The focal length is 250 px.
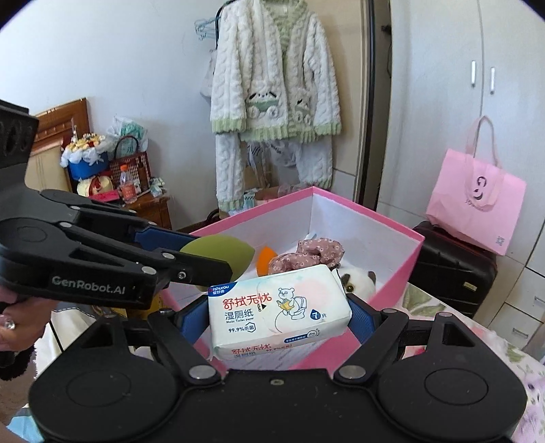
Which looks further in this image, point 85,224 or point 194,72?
point 194,72

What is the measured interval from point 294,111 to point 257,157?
614 millimetres

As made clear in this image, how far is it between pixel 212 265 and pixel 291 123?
3.006ft

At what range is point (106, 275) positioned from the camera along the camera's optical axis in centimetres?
8.5

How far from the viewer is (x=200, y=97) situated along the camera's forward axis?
1.242m

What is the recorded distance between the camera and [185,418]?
0.040 metres

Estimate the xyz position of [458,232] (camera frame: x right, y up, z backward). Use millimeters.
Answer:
(585, 27, -663)

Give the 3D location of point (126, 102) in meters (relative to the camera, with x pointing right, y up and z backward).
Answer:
(-0.780, 0.722, -1.007)

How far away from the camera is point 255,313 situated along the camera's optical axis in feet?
0.401

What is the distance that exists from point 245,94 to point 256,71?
0.104 meters

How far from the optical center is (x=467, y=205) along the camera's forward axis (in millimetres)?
628

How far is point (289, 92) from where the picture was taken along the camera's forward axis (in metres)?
0.871

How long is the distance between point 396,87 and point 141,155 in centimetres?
119.8

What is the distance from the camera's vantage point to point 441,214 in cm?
69.0

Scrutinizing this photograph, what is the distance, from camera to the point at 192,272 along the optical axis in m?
0.135

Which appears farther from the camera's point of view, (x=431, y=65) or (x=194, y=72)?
(x=194, y=72)

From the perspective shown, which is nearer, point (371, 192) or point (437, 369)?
point (437, 369)
